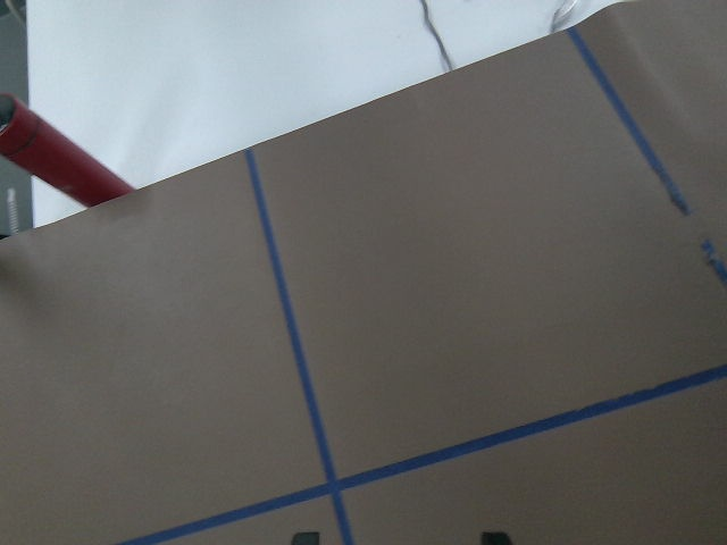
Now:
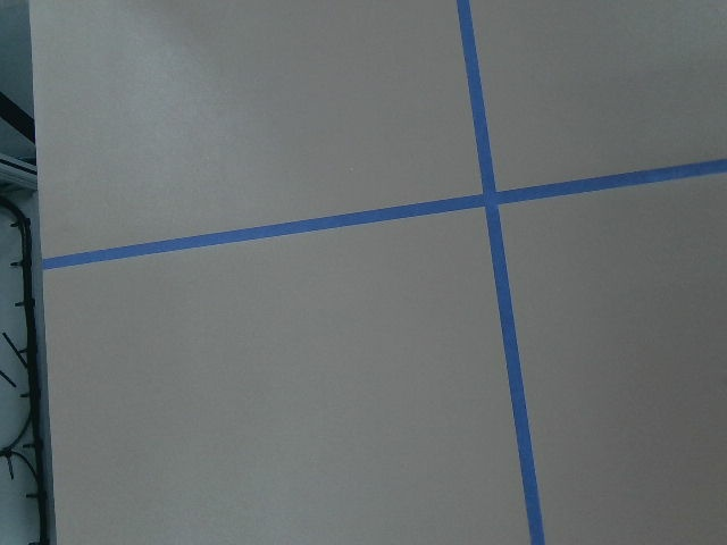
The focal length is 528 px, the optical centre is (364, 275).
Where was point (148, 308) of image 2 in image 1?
out of view
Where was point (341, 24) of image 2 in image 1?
[200, 352]
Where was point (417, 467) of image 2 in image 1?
out of view
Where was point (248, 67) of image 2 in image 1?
[130, 396]
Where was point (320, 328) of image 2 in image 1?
out of view
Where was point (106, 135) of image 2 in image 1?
[19, 467]
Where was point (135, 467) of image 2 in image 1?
out of view
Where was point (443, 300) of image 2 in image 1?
out of view
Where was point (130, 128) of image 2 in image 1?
[38, 459]
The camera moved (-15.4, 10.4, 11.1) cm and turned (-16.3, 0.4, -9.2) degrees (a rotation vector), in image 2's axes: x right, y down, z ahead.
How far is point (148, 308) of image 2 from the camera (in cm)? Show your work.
Match in image 1: out of view, so can't triangulate
Depth ≈ 44.8 cm
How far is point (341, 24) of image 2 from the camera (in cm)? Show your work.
Match in image 1: (200, 352)
Lens distortion: small
Without the rotation = (200, 352) rotated by (16.3, -0.4, 9.2) degrees = (197, 174)
Shift in y = 174 − 24 = 150 px
Pixels from centre = 174 − 275 = -101 px
Depth = (focal length × move down − pixels from centre × move ahead) ÷ shift = (528 × 10.4 − (-101) × 11.1) ÷ 150 = (5491.2 − (-1121.1)) ÷ 150 = 6612.3 ÷ 150 = 44.1 cm
